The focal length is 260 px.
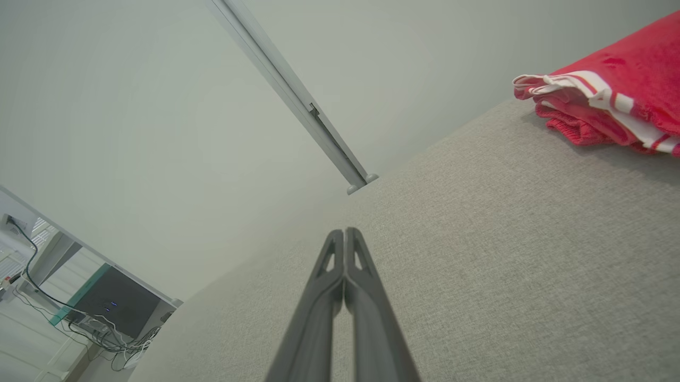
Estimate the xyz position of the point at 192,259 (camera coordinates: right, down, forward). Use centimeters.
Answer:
(-57.7, 18.6, 102.1)

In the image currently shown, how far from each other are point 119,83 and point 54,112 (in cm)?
25.2

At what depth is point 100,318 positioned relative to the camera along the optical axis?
164.6cm

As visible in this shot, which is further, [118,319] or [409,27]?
[118,319]

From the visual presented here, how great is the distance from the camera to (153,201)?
883 millimetres

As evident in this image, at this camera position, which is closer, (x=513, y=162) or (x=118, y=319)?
(x=513, y=162)

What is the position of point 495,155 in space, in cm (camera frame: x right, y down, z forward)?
(18.4, -6.7, 30.4)

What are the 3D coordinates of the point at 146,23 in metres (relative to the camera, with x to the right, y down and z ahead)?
(-0.463, -0.455, 0.606)

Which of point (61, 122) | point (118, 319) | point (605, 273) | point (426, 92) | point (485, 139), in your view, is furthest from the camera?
point (118, 319)

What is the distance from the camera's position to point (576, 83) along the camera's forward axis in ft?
0.694

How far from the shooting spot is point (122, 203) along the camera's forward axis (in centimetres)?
89.2

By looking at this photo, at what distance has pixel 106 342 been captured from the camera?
68.27 inches

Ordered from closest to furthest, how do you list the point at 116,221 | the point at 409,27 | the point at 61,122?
the point at 409,27 < the point at 61,122 < the point at 116,221

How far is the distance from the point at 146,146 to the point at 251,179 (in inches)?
12.60

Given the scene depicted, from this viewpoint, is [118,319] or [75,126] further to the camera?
[118,319]

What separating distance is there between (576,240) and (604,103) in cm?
10.5

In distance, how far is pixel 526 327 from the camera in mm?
167

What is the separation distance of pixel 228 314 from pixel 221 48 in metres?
0.617

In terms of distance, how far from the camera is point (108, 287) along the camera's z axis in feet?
5.513

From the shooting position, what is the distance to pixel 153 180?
0.839 metres

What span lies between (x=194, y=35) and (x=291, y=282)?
648 millimetres

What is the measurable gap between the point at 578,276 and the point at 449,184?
167mm

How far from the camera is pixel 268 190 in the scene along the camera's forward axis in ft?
2.766
